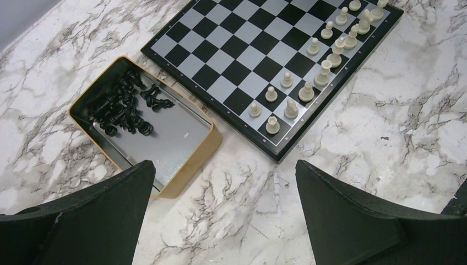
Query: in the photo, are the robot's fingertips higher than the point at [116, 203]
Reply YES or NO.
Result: YES.
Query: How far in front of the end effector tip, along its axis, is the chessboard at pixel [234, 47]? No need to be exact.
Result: ~10in.
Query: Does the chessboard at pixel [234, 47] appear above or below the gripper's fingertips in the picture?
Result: Above.
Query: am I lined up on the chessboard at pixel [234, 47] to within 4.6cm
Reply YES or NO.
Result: NO.
